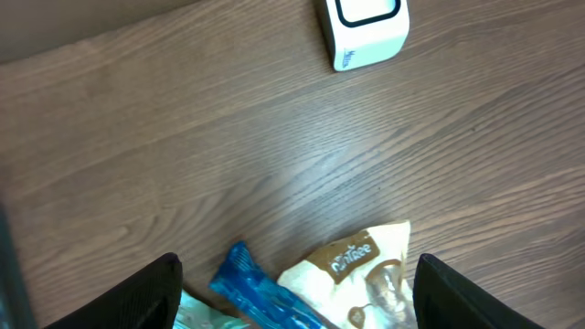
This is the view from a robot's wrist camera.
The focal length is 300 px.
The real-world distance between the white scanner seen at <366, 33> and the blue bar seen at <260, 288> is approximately 30.3 cm.
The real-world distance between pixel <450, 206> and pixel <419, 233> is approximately 5.2 cm.
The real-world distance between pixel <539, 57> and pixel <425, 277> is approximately 45.8 cm.
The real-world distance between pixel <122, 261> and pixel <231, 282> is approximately 14.5 cm.
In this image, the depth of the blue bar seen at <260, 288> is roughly 31.9 cm.
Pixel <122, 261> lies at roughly 35.6 cm from the camera.
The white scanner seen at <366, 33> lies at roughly 33.0 cm from the camera.
